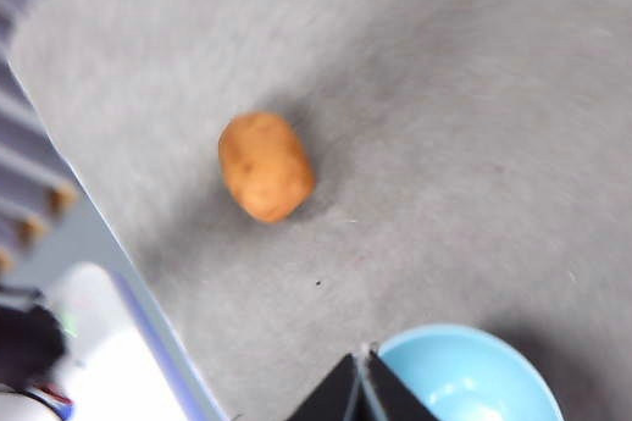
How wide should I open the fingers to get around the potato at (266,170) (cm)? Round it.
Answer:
About 6 centimeters
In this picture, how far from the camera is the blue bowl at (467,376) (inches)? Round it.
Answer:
About 12 inches
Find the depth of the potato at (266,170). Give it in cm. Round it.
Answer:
About 38 centimeters
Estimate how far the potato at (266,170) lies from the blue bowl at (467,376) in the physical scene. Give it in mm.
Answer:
About 190 millimeters
